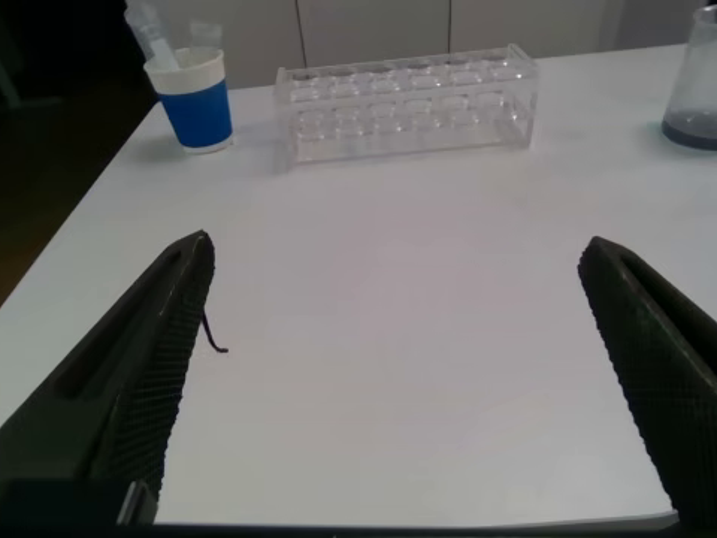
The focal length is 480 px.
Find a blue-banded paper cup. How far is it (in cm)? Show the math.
Pixel: (191, 87)
Edges: (182, 49), (194, 151)
Size in pixels = √((194 − 182)² + (151 − 49)²) = 103 px
Real size ≈ 10.1 cm
Depth = focal length × real size ÷ size in pixels = 480 × 10.1 ÷ 103 = 47.1 cm
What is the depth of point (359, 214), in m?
0.402
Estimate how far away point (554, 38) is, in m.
1.131
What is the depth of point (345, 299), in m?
0.325
